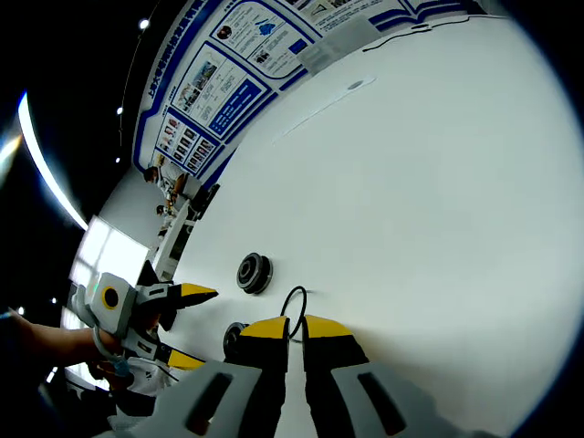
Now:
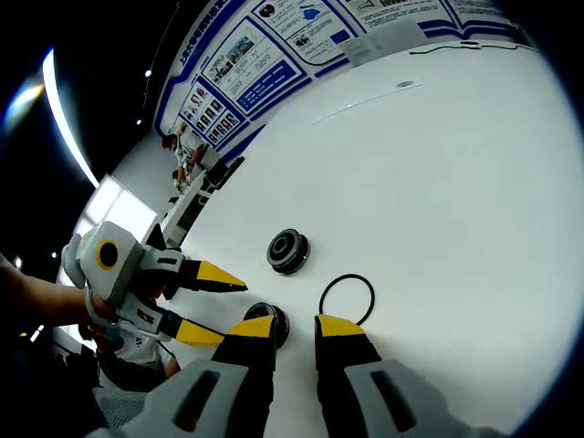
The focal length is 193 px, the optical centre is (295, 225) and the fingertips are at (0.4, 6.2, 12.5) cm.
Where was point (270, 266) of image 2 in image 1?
[241, 289]
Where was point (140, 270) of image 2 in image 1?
[137, 305]
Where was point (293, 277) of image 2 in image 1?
[261, 296]
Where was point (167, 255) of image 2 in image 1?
[155, 288]
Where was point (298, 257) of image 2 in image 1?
[262, 277]
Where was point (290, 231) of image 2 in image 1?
[252, 255]
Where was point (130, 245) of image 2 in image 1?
[125, 289]
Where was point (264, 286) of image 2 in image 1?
[236, 307]
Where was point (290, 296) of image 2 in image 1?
[258, 313]
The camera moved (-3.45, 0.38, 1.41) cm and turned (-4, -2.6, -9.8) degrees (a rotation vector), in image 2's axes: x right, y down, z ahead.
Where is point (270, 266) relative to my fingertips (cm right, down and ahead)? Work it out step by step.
Same point in image 1: (241, 289)
Lens distortion: too large to triangulate
Estimated depth ≈ 20.6 cm
Right of the camera = (x − centre x) × depth ÷ focal length = (270 − 295) × 20.6 ÷ 193 = -2.7 cm
Down from the camera = (y − centre y) × depth ÷ focal length = (266 − 225) × 20.6 ÷ 193 = 4.4 cm
Offset = (right, down, depth) − fingertips = (-2.7, 4.4, 20.6) − (0.4, 6.2, 12.5) = (-3.1, -1.8, 8.1) cm
Between the fingers? no
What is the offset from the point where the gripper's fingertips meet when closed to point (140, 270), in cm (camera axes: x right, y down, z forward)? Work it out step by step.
Same point in image 1: (137, 305)
Lens distortion: too large to triangulate
Estimated depth ≈ 14.7 cm
Right of the camera ≈ -16.0 cm
Down from the camera ≈ 4.6 cm
Offset = (right, down, depth) − fingertips = (-16.0, 4.6, 14.7) − (0.4, 6.2, 12.5) = (-16.4, -1.6, 2.2) cm
Between the fingers? no
